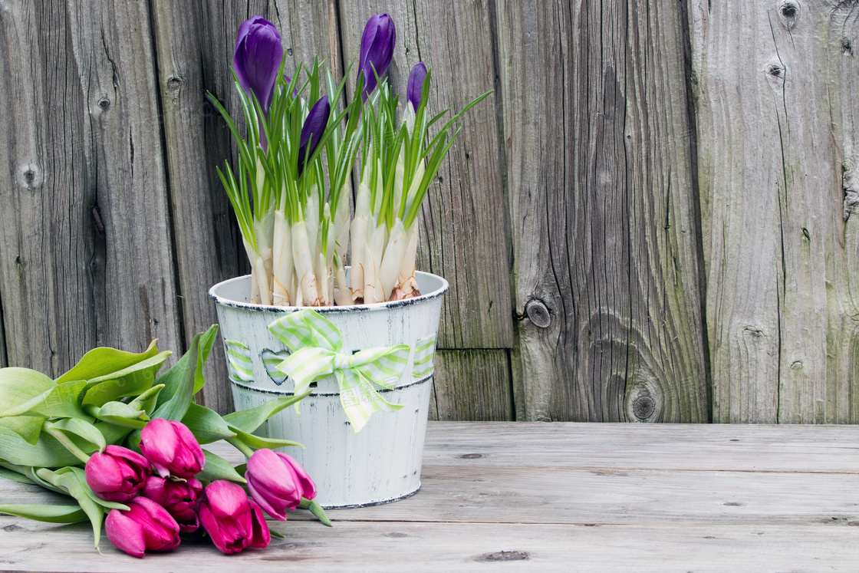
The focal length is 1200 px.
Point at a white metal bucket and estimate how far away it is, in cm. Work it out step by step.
Location: (322, 410)
Edges: (222, 281), (420, 471)
Span in pixels = √((420 − 222)² + (471 − 281)²) = 274 px
True span ≈ 16.2 cm
Distance = focal length × true span / span in pixels = 1200 × 16.2 / 274 = 70.9 cm
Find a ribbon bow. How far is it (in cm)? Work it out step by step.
Location: (333, 360)
Edges: (269, 326), (401, 405)
Span in pixels = √((401 − 269)² + (405 − 326)²) = 154 px
True span ≈ 8.8 cm
Distance = focal length × true span / span in pixels = 1200 × 8.8 / 154 = 68.6 cm
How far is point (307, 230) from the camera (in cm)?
70.9
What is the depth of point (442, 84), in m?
0.835
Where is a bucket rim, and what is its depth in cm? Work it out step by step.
Location: (329, 308)
Edges: (210, 298), (448, 289)
Span in pixels = √((448 − 210)² + (298 − 289)²) = 238 px
True span ≈ 13.9 cm
Distance = focal length × true span / span in pixels = 1200 × 13.9 / 238 = 70.1 cm
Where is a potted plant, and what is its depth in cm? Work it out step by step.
Location: (309, 258)
Edges: (316, 62), (350, 505)
Span in pixels = √((350 − 316)² + (505 − 62)²) = 444 px
True span ≈ 26.4 cm
Distance = focal length × true span / span in pixels = 1200 × 26.4 / 444 = 71.4 cm
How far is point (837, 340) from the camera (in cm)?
83.3
